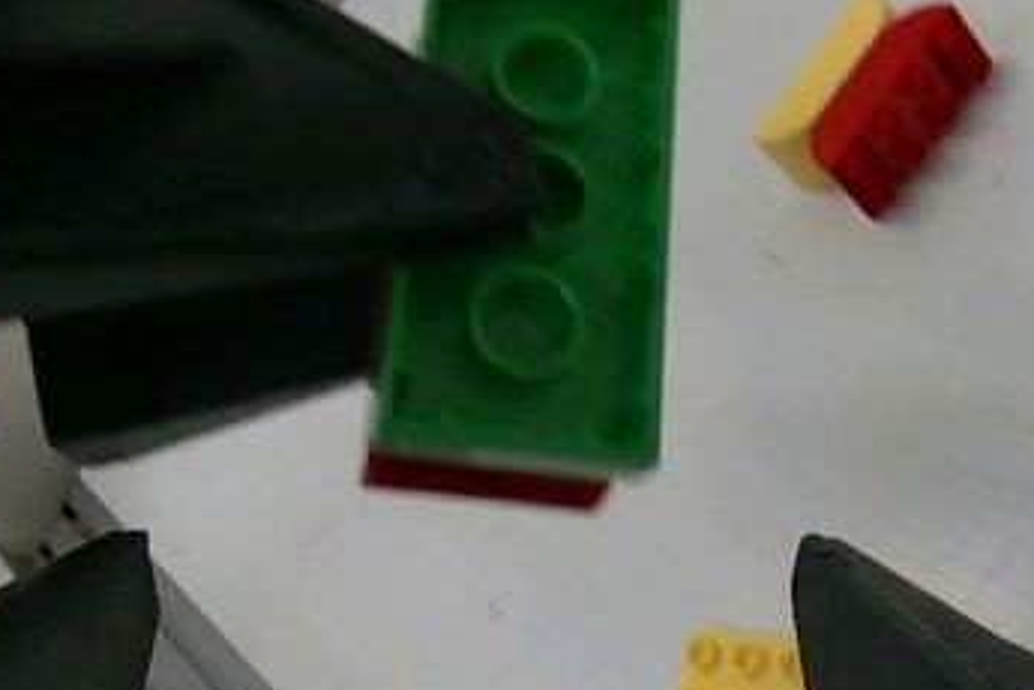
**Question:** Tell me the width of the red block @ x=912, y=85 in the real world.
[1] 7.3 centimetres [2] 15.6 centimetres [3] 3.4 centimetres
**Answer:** 3

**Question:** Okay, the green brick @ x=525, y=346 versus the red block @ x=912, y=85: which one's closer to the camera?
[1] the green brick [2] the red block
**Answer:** 1

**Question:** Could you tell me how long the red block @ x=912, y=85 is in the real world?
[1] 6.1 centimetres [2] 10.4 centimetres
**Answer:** 1

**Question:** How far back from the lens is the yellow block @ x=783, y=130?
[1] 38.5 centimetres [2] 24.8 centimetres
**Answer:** 1

